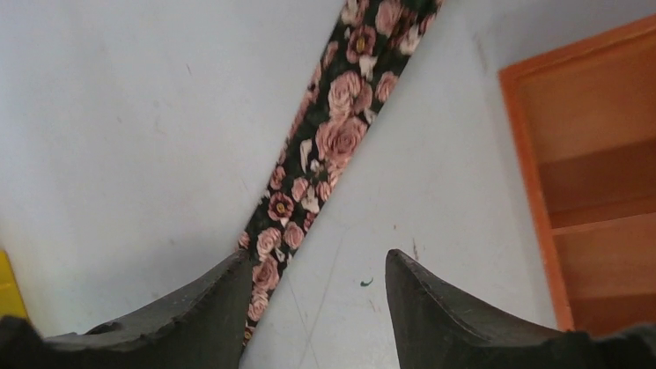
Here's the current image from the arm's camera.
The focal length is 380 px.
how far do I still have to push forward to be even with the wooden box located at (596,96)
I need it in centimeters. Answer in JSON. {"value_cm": 10.5}
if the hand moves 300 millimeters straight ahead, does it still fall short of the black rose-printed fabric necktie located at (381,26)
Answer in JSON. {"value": false}
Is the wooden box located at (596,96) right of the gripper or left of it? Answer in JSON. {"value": "right"}
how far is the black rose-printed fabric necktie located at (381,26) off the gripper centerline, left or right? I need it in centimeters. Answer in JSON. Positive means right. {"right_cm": 4.3}
